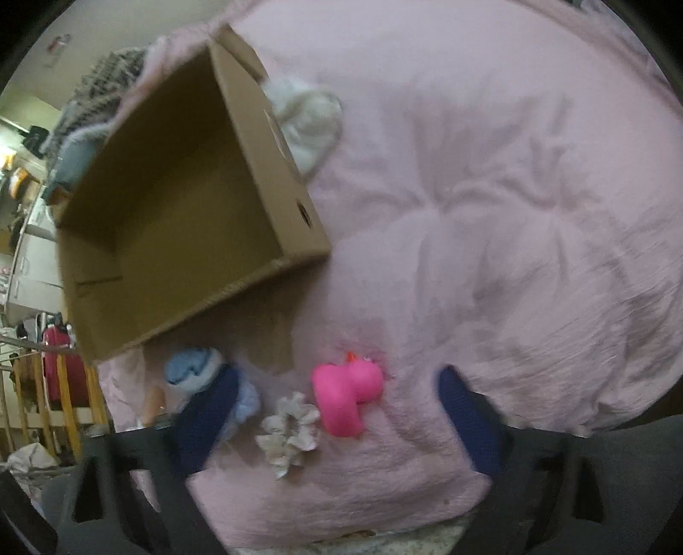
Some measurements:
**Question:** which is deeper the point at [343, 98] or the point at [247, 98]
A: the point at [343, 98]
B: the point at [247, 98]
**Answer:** A: the point at [343, 98]

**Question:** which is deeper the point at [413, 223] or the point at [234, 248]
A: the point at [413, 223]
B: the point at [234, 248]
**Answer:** B: the point at [234, 248]

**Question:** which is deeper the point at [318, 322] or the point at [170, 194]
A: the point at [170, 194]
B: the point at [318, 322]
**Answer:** A: the point at [170, 194]

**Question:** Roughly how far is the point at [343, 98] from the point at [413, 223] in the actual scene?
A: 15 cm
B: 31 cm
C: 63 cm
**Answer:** A: 15 cm

